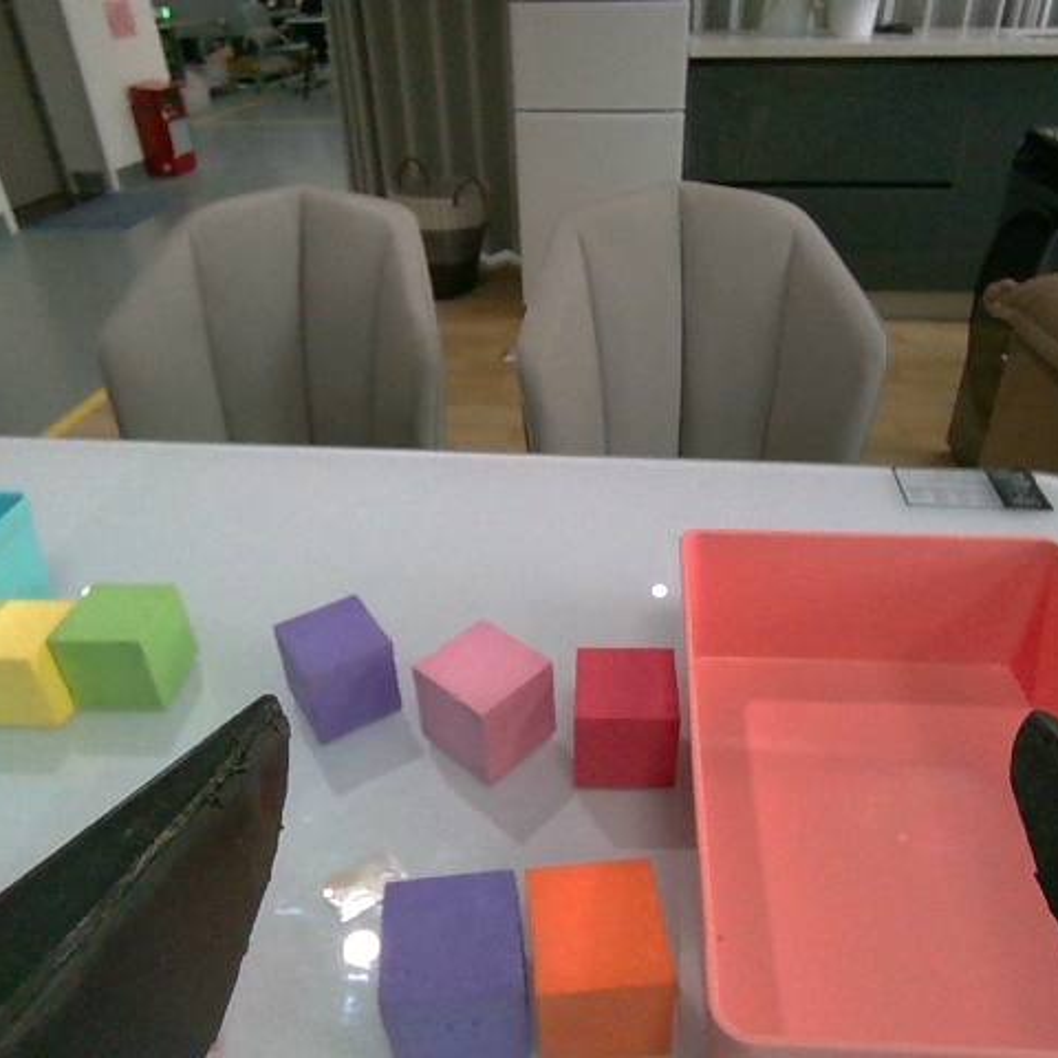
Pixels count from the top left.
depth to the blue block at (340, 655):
55 centimetres
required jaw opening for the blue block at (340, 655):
7 centimetres
